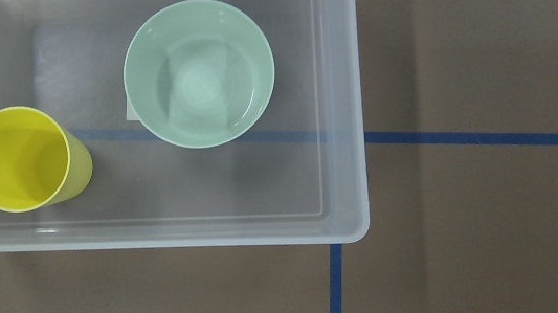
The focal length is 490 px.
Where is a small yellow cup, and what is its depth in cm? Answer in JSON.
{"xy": [27, 164], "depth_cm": 41.1}
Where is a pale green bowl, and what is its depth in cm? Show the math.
Pixel: (200, 58)
Edges: (124, 74), (273, 74)
Size in the image = 273 − 124 = 149 px
Actual size ≈ 11.9 cm
Depth = focal length × actual size / size in the image = 490 × 11.9 / 149 = 39.1 cm
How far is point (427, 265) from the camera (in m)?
0.408
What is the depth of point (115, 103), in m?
0.431
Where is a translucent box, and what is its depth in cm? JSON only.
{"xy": [18, 15], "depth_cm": 44.0}
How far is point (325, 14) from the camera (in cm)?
40.7
